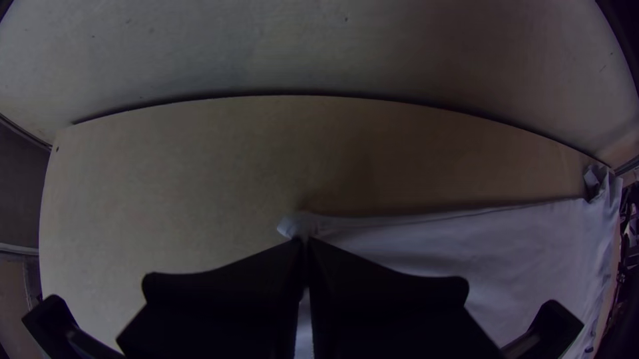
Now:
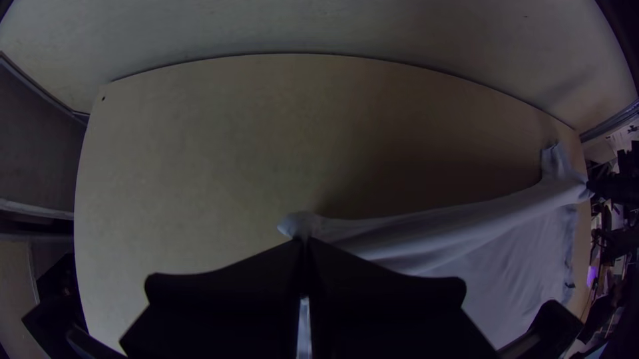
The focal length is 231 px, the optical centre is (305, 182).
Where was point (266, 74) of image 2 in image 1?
[236, 135]
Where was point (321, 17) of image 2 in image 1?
[333, 25]
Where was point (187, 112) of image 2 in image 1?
[125, 195]
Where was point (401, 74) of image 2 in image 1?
[460, 128]
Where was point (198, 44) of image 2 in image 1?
[145, 79]
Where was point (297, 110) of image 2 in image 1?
[284, 211]
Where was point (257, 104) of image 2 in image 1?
[218, 196]
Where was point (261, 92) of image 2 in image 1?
[226, 170]
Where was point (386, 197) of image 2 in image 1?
hidden
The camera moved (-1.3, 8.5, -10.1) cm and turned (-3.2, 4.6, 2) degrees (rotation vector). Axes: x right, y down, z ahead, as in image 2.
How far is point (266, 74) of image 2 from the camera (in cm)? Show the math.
In image 1: (236, 135)
Lens distortion: too large to triangulate
Estimated depth ~ 23.8 cm
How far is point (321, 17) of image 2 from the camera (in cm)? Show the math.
In image 1: (333, 25)
Lens distortion: too large to triangulate
Estimated depth ~ 20.8 cm
